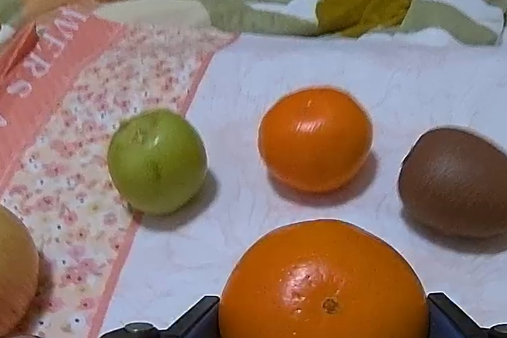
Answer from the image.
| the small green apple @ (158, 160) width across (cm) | 5.1 |
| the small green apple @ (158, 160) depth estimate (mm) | 249 |
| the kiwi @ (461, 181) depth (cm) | 23.4 |
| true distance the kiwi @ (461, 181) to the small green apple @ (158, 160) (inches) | 5.6 |
